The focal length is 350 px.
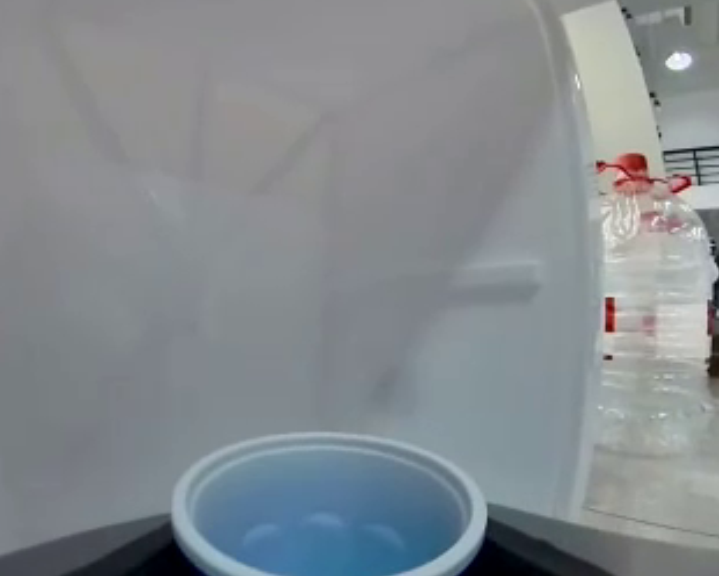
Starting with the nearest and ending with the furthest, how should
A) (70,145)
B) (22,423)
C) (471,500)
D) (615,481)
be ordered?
(471,500), (22,423), (70,145), (615,481)

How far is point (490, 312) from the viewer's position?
169mm

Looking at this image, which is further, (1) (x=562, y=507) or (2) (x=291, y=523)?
(1) (x=562, y=507)

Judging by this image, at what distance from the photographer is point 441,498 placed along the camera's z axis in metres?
0.072

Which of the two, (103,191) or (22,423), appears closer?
(22,423)

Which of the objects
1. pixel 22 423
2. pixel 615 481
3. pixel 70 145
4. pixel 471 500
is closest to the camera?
pixel 471 500

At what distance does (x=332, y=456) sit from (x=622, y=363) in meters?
0.580

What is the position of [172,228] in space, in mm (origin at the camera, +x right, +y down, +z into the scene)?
(-93, -32, 162)

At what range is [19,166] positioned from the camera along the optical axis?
0.112 meters

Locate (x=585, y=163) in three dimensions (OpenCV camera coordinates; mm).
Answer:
(106, -60, 151)

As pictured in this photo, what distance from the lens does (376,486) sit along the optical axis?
0.260 ft

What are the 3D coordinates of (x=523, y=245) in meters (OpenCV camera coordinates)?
(0.077, -0.021, 0.162)

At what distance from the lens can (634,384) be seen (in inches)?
18.34

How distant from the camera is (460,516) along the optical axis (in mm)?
66

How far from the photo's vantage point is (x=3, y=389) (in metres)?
0.101

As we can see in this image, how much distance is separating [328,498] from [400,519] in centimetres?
1.9

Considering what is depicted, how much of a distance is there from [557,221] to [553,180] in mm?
20

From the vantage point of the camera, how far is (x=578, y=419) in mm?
142

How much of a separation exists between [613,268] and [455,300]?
0.486 metres

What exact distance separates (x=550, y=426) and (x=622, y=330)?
0.462 meters

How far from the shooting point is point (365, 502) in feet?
0.260

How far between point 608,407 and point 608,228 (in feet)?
0.958
